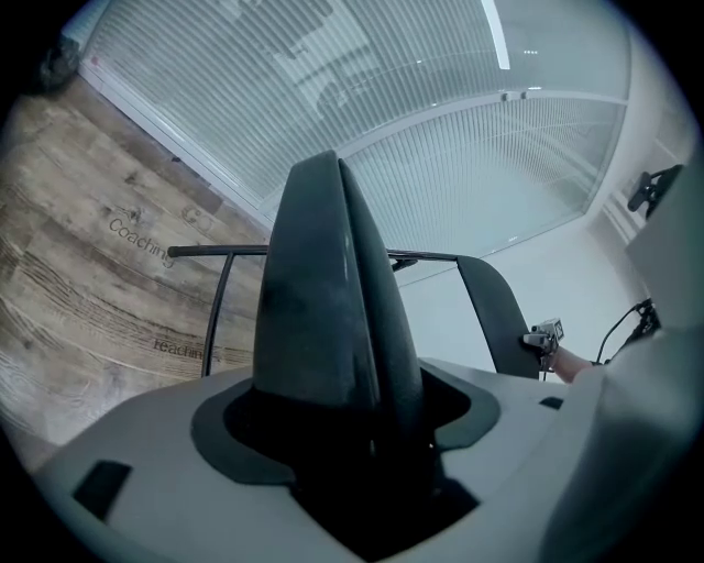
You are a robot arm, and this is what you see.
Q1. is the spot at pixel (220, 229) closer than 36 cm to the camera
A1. No.

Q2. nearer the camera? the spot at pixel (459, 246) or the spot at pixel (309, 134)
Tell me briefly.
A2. The spot at pixel (309, 134) is closest.

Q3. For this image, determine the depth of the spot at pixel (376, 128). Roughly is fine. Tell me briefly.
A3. Somewhere near 42 cm.

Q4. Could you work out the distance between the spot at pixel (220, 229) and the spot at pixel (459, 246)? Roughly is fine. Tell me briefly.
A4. That's roughly 129 cm.

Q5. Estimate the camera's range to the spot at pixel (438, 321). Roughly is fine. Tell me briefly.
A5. It's 124 cm away.

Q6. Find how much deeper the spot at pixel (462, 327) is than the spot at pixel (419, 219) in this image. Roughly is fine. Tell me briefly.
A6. The spot at pixel (462, 327) is 35 cm farther back.

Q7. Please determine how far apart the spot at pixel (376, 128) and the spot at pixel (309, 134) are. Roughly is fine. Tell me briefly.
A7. Straight line: 22 cm.

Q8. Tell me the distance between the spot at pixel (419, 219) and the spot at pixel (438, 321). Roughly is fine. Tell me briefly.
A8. ~87 cm

